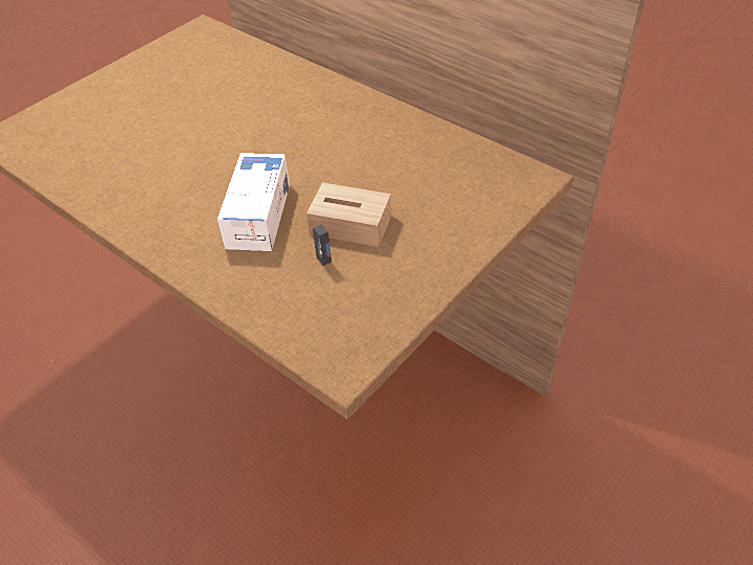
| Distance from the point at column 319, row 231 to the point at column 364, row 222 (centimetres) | 8.0 |
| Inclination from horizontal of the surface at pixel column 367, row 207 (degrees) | 0 |
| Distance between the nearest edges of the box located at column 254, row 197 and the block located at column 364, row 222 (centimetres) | 5.4 |
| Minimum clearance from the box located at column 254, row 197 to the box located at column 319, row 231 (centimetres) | 7.5 |
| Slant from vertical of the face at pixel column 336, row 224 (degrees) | 1 |
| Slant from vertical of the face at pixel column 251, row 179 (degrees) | 90 |
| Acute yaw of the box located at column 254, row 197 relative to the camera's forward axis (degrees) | 8 |
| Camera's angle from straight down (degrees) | 42 |
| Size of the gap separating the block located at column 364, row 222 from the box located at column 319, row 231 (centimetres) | 3.7 |
